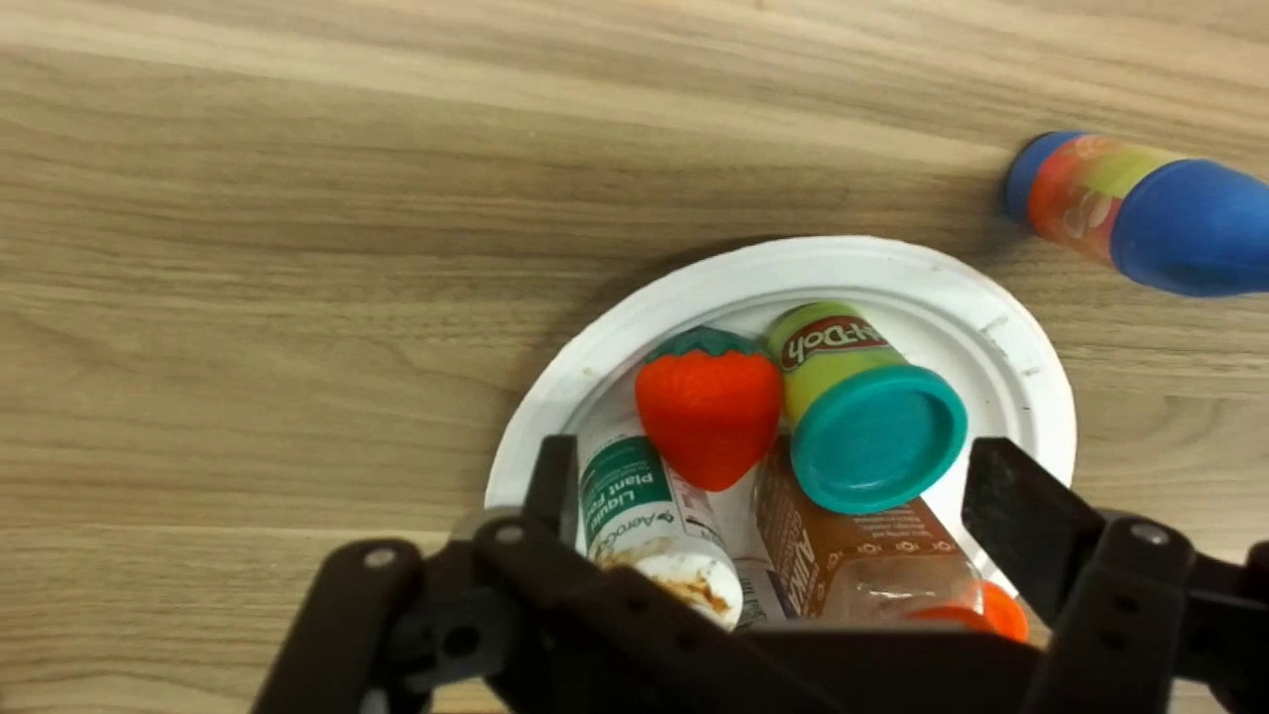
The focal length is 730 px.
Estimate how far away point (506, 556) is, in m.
0.109
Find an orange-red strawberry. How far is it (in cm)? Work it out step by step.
Pixel: (707, 383)
Edge pixels: (664, 343), (758, 460)
Span in pixels = √((758 − 664)² + (460 − 343)²) = 150 px
True span ≈ 4.6 cm
Distance from the camera = focal length × true span / span in pixels = 730 × 4.6 / 150 = 22.4 cm
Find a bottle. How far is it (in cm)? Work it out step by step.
Pixel: (1152, 209)
Edge pixels: (1128, 276), (1157, 149)
Span in pixels = √((1157 − 1128)² + (276 − 149)²) = 130 px
True span ≈ 3.4 cm
Distance from the camera = focal length × true span / span in pixels = 730 × 3.4 / 130 = 19.1 cm
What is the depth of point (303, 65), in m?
0.196
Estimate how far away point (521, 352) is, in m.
0.242
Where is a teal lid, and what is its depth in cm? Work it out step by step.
Pixel: (878, 434)
Edge pixels: (798, 480), (958, 399)
Span in pixels = √((958 − 798)² + (480 − 399)²) = 179 px
True span ≈ 5.0 cm
Distance from the camera = focal length × true span / span in pixels = 730 × 5.0 / 179 = 20.4 cm
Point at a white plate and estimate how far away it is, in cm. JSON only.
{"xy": [949, 318], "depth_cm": 23.9}
